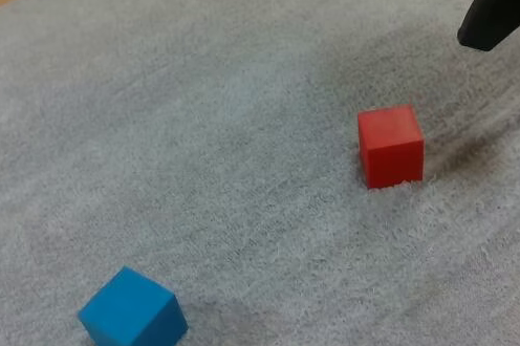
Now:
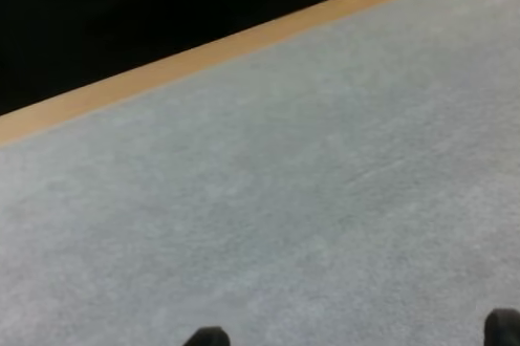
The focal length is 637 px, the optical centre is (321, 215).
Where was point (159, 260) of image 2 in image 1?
out of view
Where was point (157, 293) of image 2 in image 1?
out of view
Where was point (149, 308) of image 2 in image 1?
out of view
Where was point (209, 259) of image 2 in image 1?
out of view
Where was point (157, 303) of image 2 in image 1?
out of view
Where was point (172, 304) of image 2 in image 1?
out of view
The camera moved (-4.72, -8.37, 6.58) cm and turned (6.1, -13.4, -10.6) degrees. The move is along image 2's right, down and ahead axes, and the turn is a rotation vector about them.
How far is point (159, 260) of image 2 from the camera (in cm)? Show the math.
Match in image 1: out of view, so can't triangulate
Depth by eye ≈ 33.7 cm
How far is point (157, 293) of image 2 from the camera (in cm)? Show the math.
Match in image 1: out of view, so can't triangulate
Depth by eye ≈ 32.2 cm
